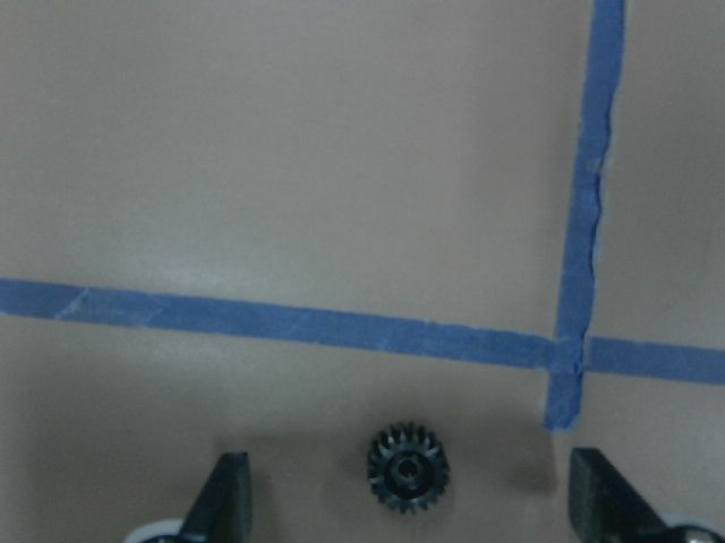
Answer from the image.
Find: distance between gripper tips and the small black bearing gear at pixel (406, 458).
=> about 1.8 centimetres
